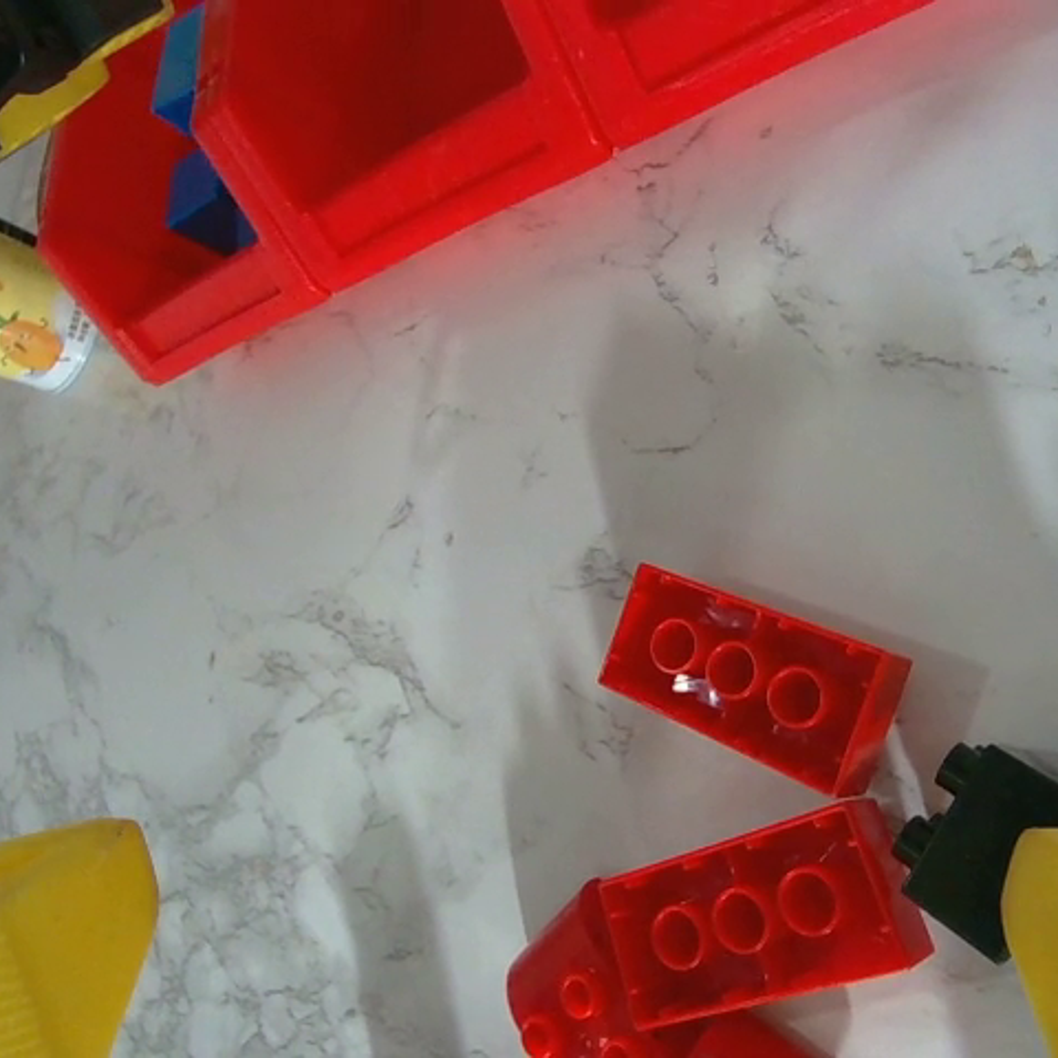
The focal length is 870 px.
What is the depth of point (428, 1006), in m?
0.251
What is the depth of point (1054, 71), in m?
0.199
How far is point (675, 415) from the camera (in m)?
0.242
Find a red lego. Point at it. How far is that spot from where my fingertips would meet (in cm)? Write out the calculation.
Where the fingertips would meet: pixel (580, 870), depth ≈ 9.3 cm
Red lego: pixel (787, 693), depth ≈ 18.7 cm
Ahead = object depth - fingertip depth = 18.7 - 9.3 = 9.4 cm
Right of the fingertips ≈ 4.5 cm
Down from the fingertips ≈ -0.2 cm
Total distance = √(ahead² + right² + down²) = √(9.4² + 4.5² + (-0.2)²) = 10.4 cm
